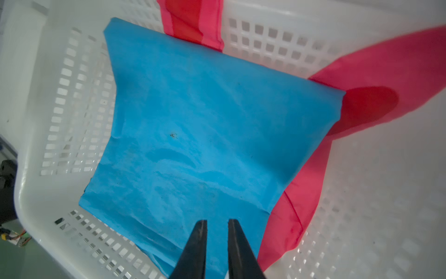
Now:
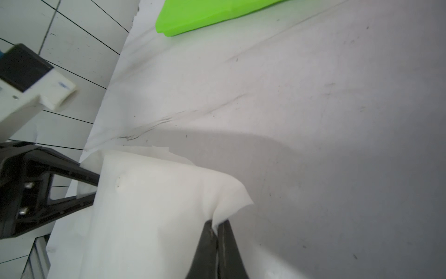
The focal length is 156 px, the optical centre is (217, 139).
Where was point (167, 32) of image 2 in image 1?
out of view
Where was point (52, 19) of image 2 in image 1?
out of view
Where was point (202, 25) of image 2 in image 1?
out of view
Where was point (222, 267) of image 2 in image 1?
on the gripper
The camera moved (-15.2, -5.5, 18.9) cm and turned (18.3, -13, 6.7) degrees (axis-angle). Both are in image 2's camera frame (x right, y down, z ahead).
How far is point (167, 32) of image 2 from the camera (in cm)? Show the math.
In image 1: out of view, so can't triangulate
Depth by eye ≈ 24.2 cm
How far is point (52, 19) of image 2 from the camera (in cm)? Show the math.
In image 1: out of view, so can't triangulate
Depth by eye ≈ 28.1 cm
